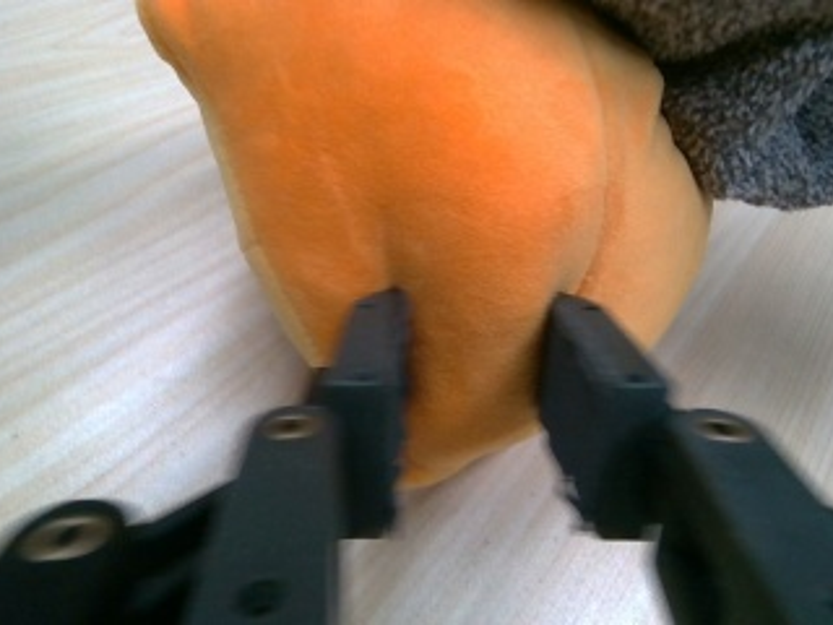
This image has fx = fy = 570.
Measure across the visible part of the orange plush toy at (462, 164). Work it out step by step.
Real span ≈ 8.1 cm
Opposite edges: (249, 258), (659, 78)
Span in pixels = √((659 - 249)² + (258 - 78)²) = 448 px
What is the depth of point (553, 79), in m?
0.11
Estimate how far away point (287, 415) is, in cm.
7.1
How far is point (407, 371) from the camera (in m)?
0.10
